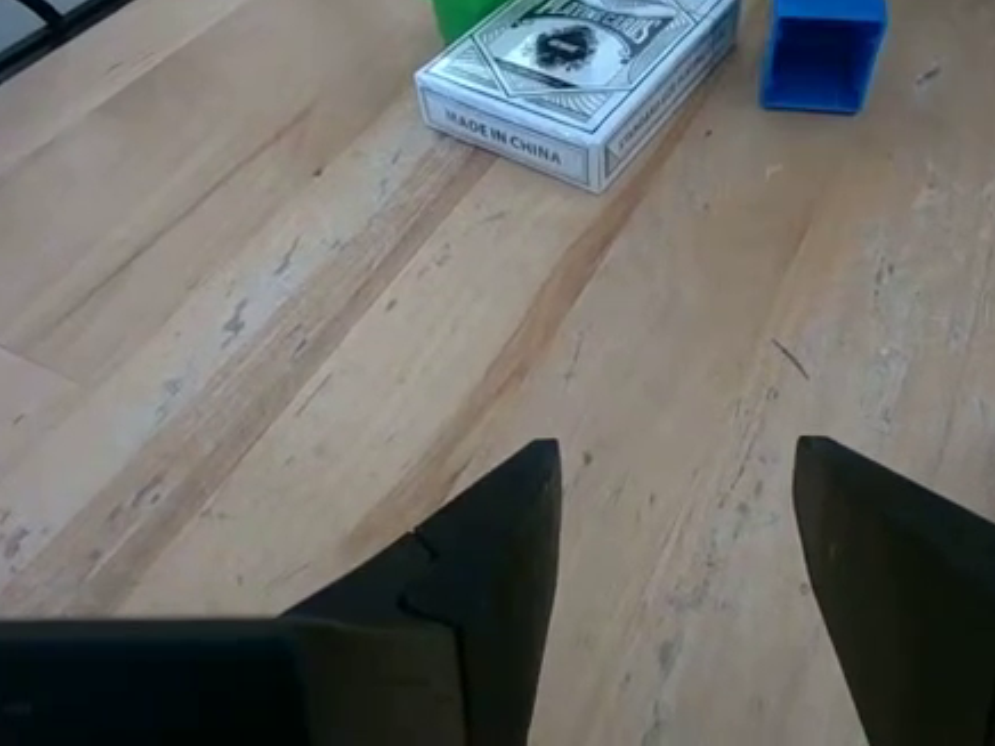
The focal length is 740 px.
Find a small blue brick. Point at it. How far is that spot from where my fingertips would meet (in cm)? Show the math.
Where the fingertips would meet: at (676, 463), depth ≈ 10.9 cm
Small blue brick: at (831, 12), depth ≈ 20.8 cm
Ahead = object depth − fingertip depth = 20.8 − 10.9 = 9.9 cm
Right of the fingertips ≈ 5.4 cm
Down from the fingertips ≈ -11.1 cm
Total distance = √(ahead² + right² + down²) = √(9.9² + 5.4² + (-11.1)²) = 15.8 cm
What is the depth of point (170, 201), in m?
0.217
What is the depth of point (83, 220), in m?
0.213
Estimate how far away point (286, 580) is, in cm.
14.7
